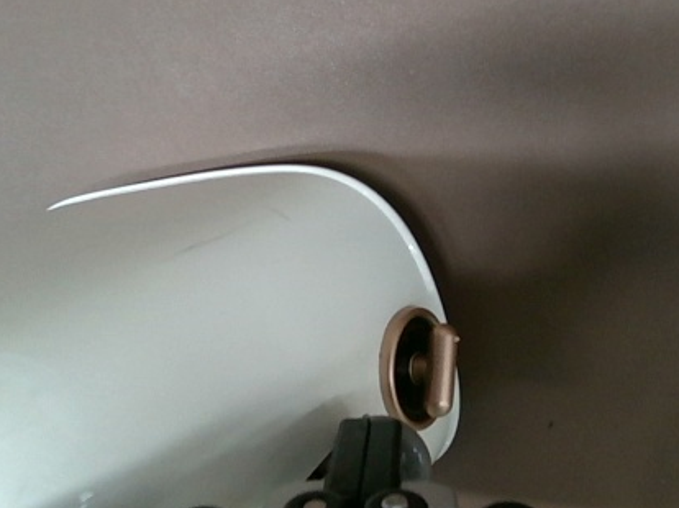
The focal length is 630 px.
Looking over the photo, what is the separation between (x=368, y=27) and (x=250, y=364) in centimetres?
12.4

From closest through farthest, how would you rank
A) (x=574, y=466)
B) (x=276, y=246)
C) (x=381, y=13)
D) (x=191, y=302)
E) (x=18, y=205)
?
(x=191, y=302), (x=276, y=246), (x=381, y=13), (x=574, y=466), (x=18, y=205)

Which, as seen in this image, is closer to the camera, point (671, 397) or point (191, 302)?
point (191, 302)

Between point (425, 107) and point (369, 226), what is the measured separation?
4.6cm

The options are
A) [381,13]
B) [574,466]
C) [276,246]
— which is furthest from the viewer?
[574,466]

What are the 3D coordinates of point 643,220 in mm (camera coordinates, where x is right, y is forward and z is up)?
(96, 190, 11)

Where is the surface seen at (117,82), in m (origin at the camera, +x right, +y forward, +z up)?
(-0.098, 0.293, 0.077)

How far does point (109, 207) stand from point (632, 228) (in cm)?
19.6

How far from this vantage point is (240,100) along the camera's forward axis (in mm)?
258

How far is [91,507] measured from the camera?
126 mm

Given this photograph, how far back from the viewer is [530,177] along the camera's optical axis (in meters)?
0.205

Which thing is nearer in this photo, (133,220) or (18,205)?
(133,220)

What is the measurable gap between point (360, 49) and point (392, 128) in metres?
0.030

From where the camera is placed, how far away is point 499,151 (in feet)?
0.680

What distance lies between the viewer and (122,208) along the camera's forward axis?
0.805ft

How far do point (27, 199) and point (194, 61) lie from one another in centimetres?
15.8

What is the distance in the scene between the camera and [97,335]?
146mm

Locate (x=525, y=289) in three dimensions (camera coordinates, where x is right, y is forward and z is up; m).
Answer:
(0.067, 0.221, -0.013)

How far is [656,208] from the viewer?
18.6cm

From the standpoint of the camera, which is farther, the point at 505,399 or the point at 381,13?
the point at 505,399

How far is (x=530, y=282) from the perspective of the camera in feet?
0.720

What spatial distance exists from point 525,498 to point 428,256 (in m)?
0.112

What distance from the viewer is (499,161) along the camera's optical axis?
0.208m
